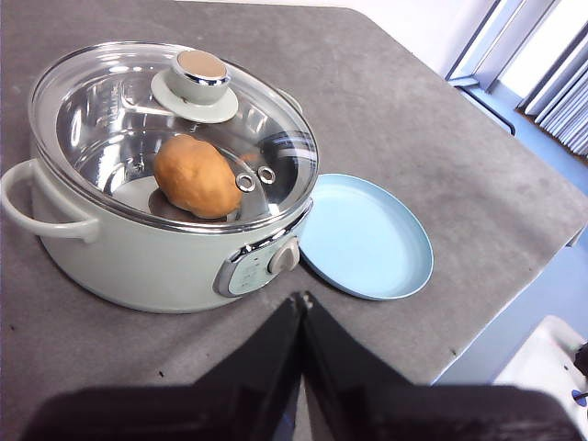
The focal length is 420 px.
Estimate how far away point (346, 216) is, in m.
0.562
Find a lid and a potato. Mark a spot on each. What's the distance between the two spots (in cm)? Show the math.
Lid: at (175, 138), depth ≈ 40.8 cm
Potato: at (195, 175), depth ≈ 37.8 cm
Difference across the image ≈ 4.8 cm
Depth difference = 40.8 - 37.8 = 3.0 cm
Distance = √(difference across the image² + depth difference²) = √(4.8² + 3.0²) = 5.7 cm
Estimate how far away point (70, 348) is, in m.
0.349
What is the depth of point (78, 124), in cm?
36.6
